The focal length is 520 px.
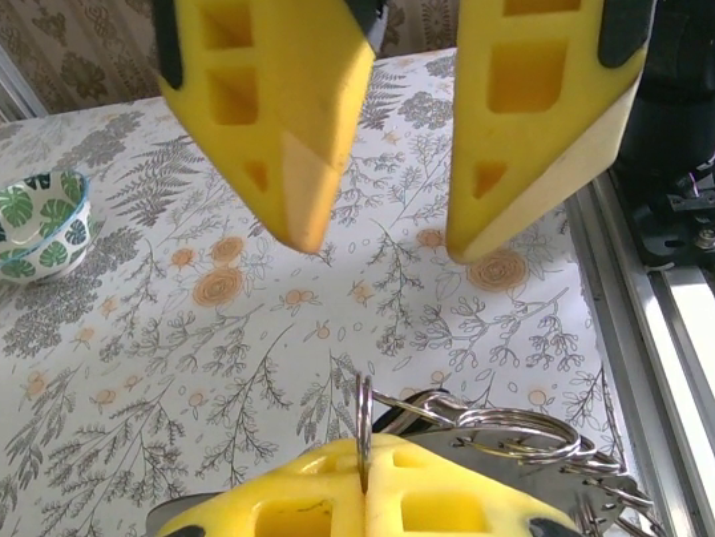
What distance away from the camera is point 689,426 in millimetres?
247

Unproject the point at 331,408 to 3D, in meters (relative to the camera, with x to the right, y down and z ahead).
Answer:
(-0.015, 0.080, 0.296)

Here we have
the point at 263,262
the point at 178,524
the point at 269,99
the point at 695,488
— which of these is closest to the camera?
the point at 178,524

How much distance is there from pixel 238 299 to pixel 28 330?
0.576 feet

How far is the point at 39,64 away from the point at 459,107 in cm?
83.3

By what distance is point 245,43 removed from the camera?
3.73 inches

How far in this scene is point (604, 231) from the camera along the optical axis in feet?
1.137

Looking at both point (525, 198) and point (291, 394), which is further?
point (291, 394)

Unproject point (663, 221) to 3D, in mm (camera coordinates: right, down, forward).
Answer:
(194, -30, 327)

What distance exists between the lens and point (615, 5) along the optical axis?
6.9 centimetres

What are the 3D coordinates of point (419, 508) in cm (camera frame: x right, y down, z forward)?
(0.9, 3.3, 7.1)

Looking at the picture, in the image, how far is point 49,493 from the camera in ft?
0.971

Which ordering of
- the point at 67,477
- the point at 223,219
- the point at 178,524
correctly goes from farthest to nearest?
the point at 223,219 > the point at 67,477 > the point at 178,524

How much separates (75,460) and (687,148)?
1.394ft

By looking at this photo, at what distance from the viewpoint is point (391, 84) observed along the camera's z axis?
552 millimetres

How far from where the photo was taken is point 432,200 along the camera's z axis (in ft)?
1.333

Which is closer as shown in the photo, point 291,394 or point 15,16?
point 291,394

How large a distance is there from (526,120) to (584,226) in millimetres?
307

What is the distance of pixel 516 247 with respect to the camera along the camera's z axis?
1.153ft

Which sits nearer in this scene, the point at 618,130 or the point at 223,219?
the point at 618,130

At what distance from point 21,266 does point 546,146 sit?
1.393ft

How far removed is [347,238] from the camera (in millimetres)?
396

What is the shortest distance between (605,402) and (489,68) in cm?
23.7
